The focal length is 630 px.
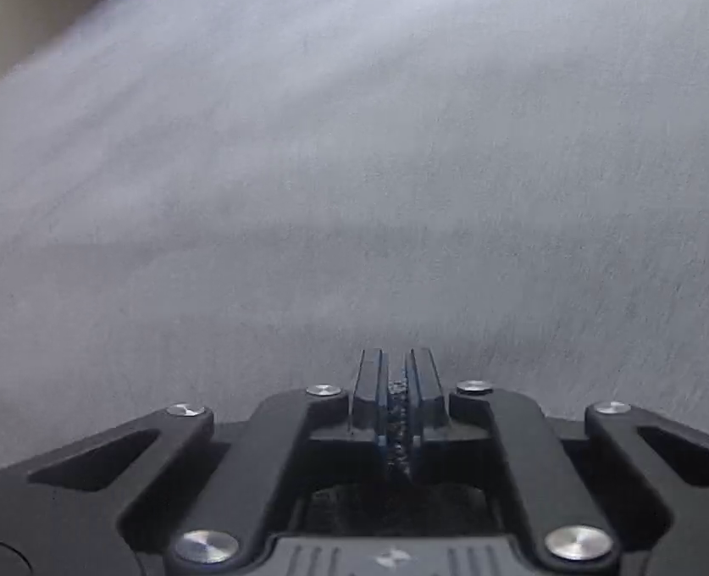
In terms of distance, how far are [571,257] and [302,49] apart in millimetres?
371

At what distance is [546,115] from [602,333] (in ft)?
0.469

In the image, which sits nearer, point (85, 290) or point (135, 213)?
point (85, 290)

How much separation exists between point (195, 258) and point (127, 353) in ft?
0.192

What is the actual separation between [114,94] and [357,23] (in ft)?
0.905

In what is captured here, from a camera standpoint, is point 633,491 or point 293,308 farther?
point 293,308

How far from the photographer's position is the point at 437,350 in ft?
0.598

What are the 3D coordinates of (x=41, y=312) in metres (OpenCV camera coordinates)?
(-0.151, 0.016, 0.279)

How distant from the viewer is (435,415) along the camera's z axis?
4.05 inches

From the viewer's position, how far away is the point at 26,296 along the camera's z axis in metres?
0.297

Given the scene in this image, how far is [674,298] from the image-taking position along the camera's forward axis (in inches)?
6.41

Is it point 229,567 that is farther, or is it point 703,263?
point 703,263

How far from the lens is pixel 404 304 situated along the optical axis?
20.4 centimetres

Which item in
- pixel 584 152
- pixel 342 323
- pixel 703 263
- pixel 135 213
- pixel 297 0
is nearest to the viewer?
pixel 703 263

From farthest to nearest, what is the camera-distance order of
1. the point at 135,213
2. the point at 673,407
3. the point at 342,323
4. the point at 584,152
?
the point at 135,213, the point at 584,152, the point at 342,323, the point at 673,407

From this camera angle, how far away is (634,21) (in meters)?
0.330

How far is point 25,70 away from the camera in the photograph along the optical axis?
1.050m

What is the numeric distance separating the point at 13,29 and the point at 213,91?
5.438 feet

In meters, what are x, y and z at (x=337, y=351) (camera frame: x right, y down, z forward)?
(-0.005, 0.020, 0.196)

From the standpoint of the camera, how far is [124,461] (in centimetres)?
7.9

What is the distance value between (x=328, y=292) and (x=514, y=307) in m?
0.068

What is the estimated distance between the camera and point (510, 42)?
36.5 cm

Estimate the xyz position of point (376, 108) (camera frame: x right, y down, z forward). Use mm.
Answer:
(12, -100, 342)
